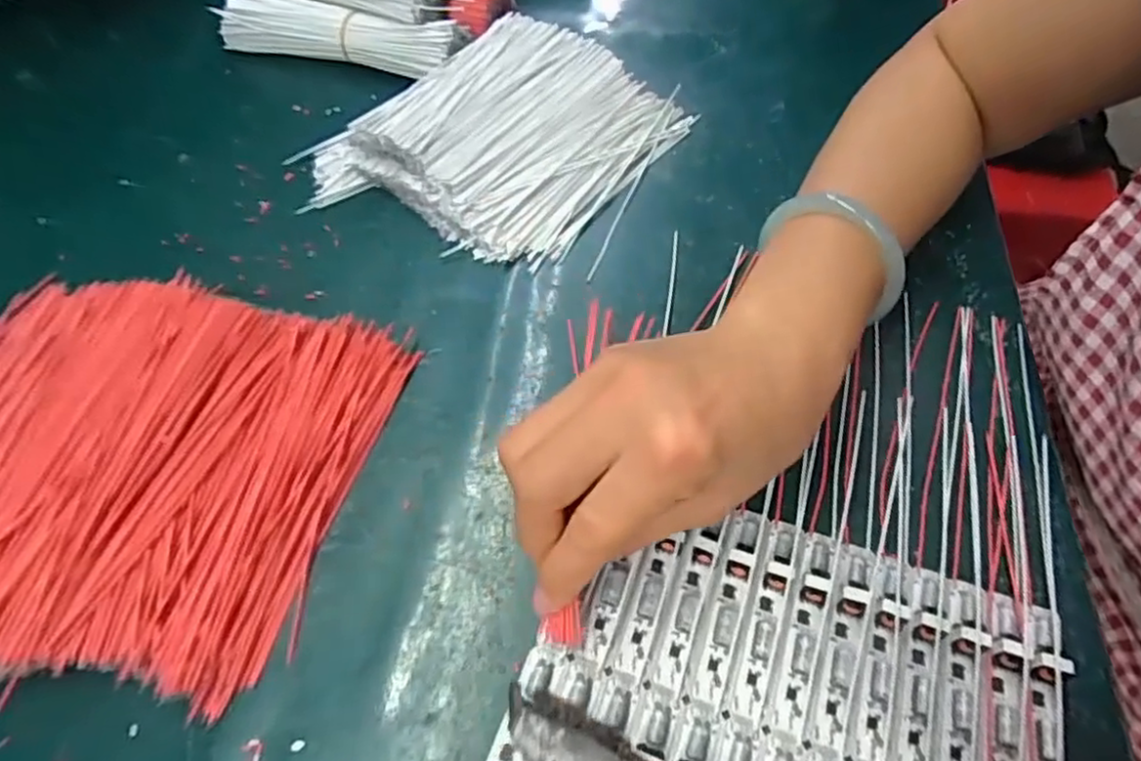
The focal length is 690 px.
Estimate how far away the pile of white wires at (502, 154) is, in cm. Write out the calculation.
Opposite edges: (312, 207), (693, 120)
Physical size: about 22.7 cm
Size in the image = sqrt((693 - 312)^2 + (207 - 120)^2) = 391 px
Depth = focal length * physical size / size in the image = 690 * 22.7 / 391 = 40.1 cm
